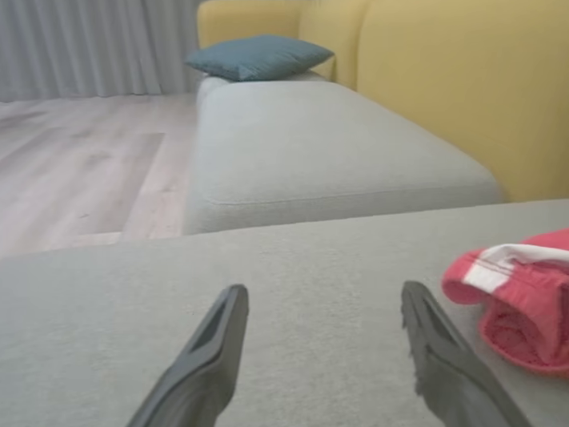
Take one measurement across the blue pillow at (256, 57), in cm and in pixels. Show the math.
Actual span ~ 63.0 cm
Opposite edges: (187, 64), (331, 51)
Span in pixels = sqrt((331 - 187)**2 + (64 - 51)**2) = 145 px
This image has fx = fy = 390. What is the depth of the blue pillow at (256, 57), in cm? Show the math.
Distance = focal length * actual span / span in pixels = 390 * 63.0 / 145 = 169.4 cm
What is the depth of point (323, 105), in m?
1.083
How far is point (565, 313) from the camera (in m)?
0.229
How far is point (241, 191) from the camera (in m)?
0.614
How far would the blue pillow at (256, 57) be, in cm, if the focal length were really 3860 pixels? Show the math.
Distance = focal length * actual span / span in pixels = 3860 * 63.0 / 145 = 1677.1 cm
